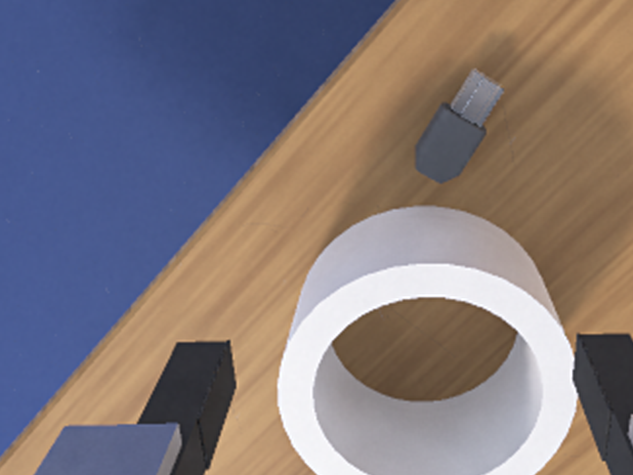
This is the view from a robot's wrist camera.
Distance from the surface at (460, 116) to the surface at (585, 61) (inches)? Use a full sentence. Taking depth into account, the surface at (585, 61) and the surface at (460, 116) are 1.9 inches apart.
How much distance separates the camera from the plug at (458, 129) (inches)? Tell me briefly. The plug at (458, 129) sits 8.7 inches from the camera.
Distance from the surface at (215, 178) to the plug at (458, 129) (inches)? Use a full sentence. The plug at (458, 129) and the surface at (215, 178) sit about 35.1 inches from each other.
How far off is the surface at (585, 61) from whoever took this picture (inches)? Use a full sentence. Looking through the camera, the surface at (585, 61) is about 8.6 inches away.
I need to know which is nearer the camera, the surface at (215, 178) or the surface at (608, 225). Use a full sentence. Of the surface at (215, 178) and the surface at (608, 225), nearest the camera position is the surface at (608, 225).
